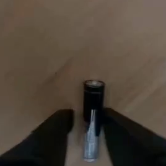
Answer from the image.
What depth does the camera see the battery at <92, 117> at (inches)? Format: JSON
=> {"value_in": 3.7}
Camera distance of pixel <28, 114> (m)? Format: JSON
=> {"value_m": 0.095}
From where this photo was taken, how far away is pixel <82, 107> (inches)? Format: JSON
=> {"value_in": 3.8}
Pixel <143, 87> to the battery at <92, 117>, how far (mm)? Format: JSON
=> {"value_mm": 28}
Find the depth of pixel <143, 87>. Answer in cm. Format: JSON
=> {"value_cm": 9.6}
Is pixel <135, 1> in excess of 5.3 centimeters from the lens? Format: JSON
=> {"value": true}
